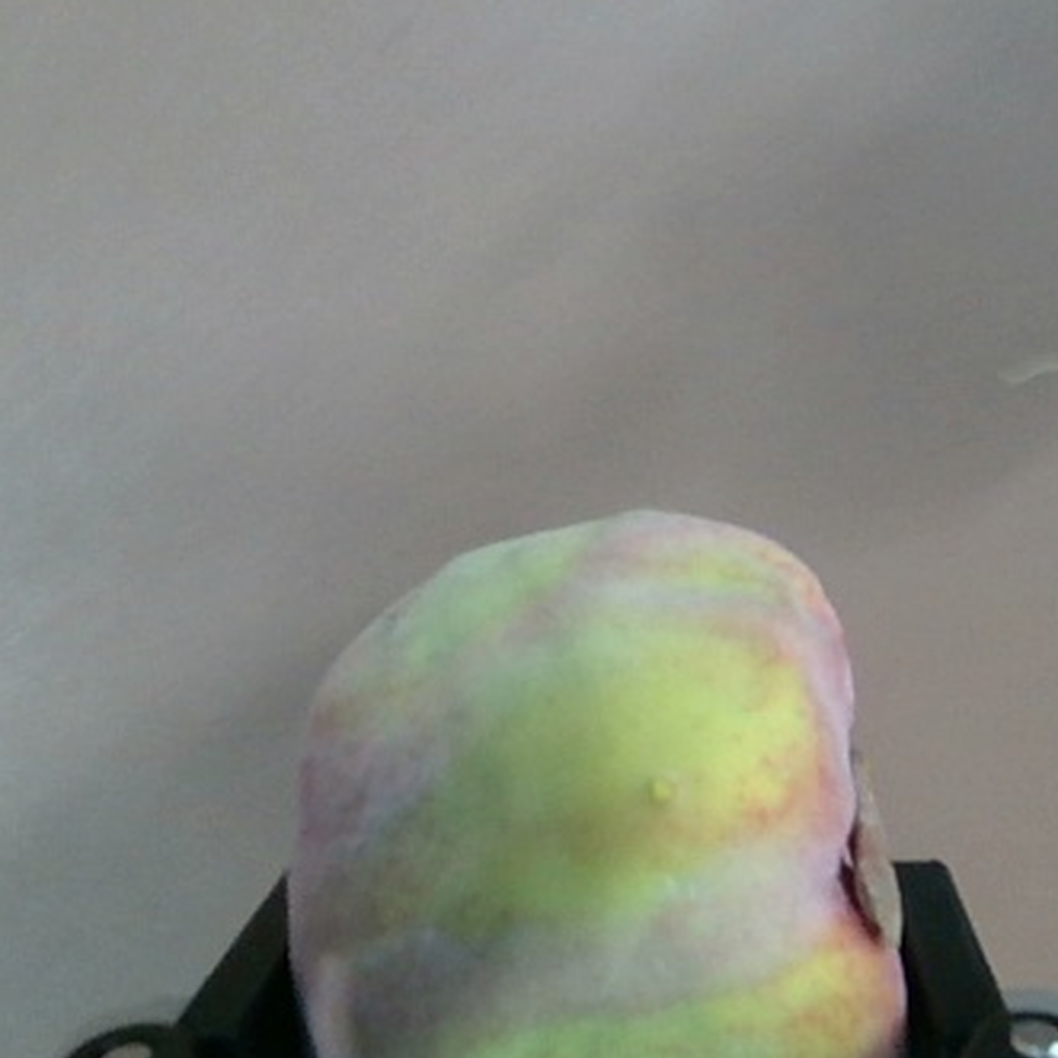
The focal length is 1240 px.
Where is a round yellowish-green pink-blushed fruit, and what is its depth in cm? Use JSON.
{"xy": [602, 979], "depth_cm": 10.2}
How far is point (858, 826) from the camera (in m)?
0.123
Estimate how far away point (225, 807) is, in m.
0.267
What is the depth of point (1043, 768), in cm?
30.3
